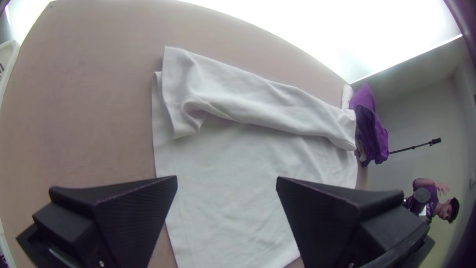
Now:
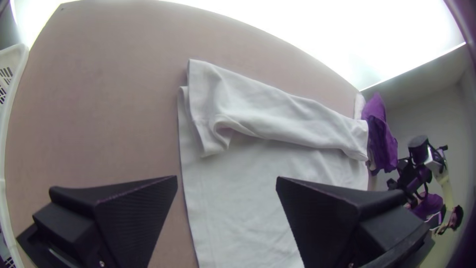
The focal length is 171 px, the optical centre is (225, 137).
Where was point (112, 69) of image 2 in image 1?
[92, 58]
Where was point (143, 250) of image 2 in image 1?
on the gripper
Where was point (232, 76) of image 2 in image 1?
[207, 62]
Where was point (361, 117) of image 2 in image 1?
[349, 107]
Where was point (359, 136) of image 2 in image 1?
[346, 125]
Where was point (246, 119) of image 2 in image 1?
[218, 101]
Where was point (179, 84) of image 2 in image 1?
[154, 70]
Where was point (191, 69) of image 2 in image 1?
[165, 56]
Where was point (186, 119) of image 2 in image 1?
[158, 102]
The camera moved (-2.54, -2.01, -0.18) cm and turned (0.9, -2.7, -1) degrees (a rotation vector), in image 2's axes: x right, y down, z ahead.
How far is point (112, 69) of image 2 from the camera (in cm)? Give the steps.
Same point in image 1: (92, 58)
Lens distortion: too large to triangulate
Depth ≈ 18.4 cm
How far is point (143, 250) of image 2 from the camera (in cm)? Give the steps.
Same point in image 1: it moves with the camera, so can't triangulate
Depth ≈ 6.2 cm
